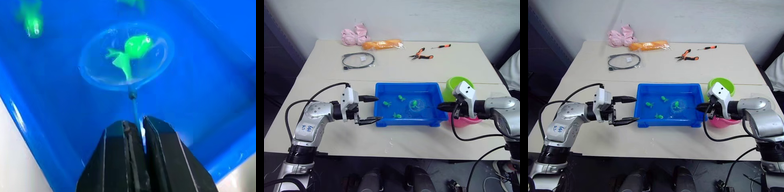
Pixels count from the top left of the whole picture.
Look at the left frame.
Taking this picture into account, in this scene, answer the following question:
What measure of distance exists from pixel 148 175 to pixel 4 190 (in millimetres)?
165

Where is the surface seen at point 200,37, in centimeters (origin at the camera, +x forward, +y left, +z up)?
(22.2, -7.0, 5.6)

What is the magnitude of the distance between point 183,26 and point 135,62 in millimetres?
66

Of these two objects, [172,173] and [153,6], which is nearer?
[172,173]

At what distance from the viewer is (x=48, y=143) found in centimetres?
11.8

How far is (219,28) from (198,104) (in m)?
0.08

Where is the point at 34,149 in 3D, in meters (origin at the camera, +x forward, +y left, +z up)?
(0.116, 0.049, -0.028)

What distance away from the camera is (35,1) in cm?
21.7

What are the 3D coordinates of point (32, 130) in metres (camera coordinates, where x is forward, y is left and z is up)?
(0.121, 0.052, -0.019)

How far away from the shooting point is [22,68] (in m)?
0.19

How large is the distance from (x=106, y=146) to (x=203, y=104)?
0.455ft

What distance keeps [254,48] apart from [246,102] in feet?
0.16

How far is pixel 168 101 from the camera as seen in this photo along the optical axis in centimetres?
18.8

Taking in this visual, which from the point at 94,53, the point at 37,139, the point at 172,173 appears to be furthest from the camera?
the point at 94,53

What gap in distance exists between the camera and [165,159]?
64 millimetres

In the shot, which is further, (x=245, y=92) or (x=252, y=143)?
(x=245, y=92)

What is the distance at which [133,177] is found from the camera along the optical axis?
0.210ft

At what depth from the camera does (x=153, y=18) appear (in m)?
0.22

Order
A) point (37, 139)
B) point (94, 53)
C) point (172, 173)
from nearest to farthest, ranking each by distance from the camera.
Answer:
point (172, 173)
point (37, 139)
point (94, 53)

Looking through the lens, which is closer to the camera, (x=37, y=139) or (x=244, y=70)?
(x=37, y=139)

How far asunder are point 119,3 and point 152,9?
0.03 meters

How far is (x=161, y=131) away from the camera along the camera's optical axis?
0.08 metres

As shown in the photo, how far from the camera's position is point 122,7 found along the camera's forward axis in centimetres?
22.2
